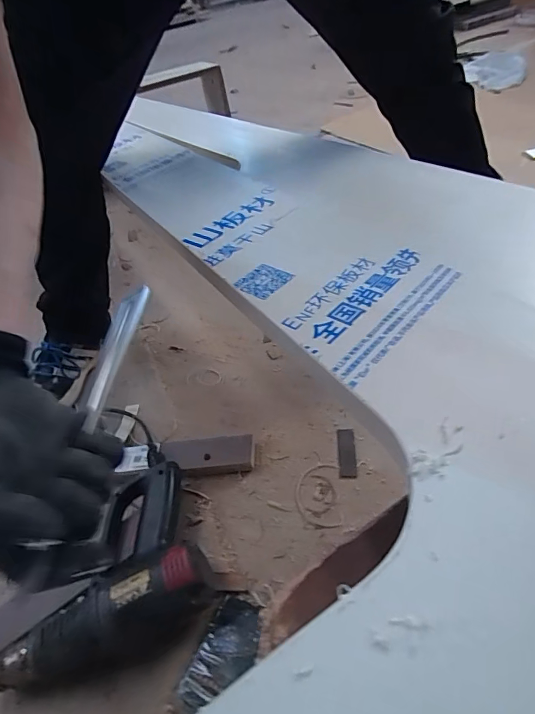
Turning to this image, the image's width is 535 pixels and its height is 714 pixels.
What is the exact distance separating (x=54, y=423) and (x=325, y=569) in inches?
6.86

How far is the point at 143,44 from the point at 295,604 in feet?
2.028

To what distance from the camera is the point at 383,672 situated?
0.422 ft

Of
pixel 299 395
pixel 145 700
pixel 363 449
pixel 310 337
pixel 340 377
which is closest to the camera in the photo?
pixel 340 377

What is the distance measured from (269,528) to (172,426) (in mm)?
229

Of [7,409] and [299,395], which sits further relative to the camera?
[299,395]

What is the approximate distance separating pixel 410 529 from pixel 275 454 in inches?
17.06

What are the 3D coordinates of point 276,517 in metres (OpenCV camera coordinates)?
(0.011, 0.200, 0.515)

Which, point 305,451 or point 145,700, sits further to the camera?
point 305,451

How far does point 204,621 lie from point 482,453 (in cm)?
39.2

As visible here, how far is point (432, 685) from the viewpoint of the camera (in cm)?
12.4

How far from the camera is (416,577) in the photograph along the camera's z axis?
0.474 ft

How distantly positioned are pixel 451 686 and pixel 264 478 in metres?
0.444

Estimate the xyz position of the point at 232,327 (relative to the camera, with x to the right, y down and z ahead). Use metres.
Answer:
(-0.068, -0.057, 0.823)

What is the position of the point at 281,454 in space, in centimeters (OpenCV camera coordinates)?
(2.0, 13.7, 58.1)

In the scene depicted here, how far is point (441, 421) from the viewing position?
0.621 feet

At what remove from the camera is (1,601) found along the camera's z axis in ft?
1.630

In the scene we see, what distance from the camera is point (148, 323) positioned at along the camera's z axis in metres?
0.872

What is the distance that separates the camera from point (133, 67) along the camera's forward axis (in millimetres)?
525

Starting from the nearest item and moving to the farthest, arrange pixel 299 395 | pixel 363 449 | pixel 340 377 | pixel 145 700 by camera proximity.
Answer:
pixel 340 377
pixel 145 700
pixel 363 449
pixel 299 395

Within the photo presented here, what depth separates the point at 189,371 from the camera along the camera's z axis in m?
0.731

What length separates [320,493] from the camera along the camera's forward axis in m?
0.529
